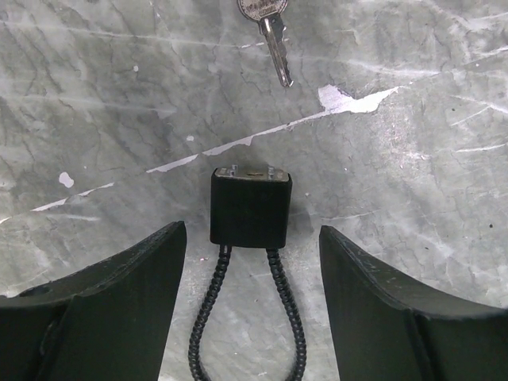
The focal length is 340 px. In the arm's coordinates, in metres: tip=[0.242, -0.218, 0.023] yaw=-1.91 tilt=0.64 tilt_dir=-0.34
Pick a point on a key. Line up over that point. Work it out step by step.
Key: pixel (268, 20)
Spot straight below the gripper: (252, 232)
Gap right in the picture ≈ 0.005 m
Gap up in the picture ≈ 0.088 m
Picture right, in the arm's axes = (cos(yaw), sin(yaw)) = (cos(-1.91), sin(-1.91)) = (-0.333, -0.943)
Picture up, in the arm's axes = (-sin(yaw), cos(yaw)) = (0.943, -0.333)
Move = gap right · picture right + gap up · picture up = 0.005 · (-0.333, -0.943) + 0.088 · (0.943, -0.333) = (0.081, -0.034) m
Target = tip + move = (0.242, -0.218) + (0.081, -0.034) = (0.323, -0.252) m
Length of the move = √(0.081² + (-0.034)²) = 0.088 m
Already lined up (within 0.02 m)? 0.088 ≥ 0.02, so no
